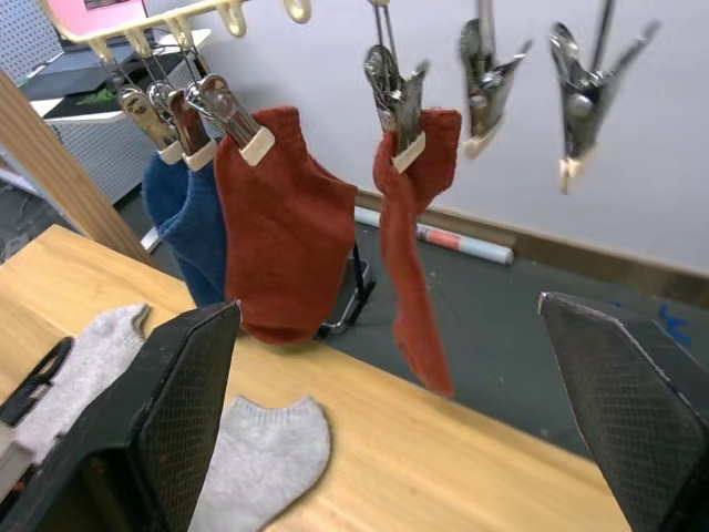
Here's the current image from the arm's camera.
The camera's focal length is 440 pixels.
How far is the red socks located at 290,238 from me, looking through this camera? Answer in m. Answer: 0.305 metres
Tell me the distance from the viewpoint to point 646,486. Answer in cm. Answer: 6.7 centimetres
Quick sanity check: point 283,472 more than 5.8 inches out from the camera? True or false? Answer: true
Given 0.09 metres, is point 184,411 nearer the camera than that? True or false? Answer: true
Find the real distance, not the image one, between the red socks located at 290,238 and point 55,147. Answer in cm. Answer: 32.8 centimetres
